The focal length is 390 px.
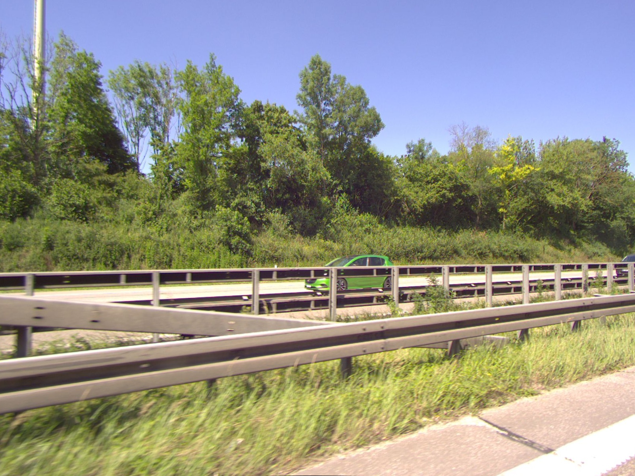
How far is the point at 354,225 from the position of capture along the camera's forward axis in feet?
117

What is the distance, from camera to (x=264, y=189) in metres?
34.8

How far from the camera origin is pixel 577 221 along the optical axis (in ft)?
195

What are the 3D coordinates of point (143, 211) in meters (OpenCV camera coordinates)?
(-12.21, -1.81, 27.30)

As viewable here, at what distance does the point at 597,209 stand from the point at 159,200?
60788 mm

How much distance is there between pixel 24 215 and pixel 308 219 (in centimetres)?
1954

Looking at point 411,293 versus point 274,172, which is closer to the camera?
point 411,293

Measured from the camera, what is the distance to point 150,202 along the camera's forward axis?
91.7 ft

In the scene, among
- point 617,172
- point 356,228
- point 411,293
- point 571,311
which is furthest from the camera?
point 617,172

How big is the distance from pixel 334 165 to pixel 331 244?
31.2 feet

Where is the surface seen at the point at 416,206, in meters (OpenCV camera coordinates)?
(10.08, -3.05, 40.04)

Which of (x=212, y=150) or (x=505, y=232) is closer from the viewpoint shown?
(x=212, y=150)

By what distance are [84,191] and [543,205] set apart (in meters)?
52.7

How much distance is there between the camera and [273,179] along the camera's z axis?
1256 inches

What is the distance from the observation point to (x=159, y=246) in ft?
80.3

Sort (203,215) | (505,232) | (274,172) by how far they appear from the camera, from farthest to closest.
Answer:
(505,232)
(274,172)
(203,215)

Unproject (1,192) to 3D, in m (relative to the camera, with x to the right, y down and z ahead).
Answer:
(-18.85, -2.58, 23.10)

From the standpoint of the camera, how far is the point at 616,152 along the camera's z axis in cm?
5699

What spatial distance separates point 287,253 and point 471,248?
20.8 m

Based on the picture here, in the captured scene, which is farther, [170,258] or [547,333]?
[170,258]

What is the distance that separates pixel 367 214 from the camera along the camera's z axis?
120ft

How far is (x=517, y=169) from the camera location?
49152mm

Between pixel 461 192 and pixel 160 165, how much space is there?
2987 cm
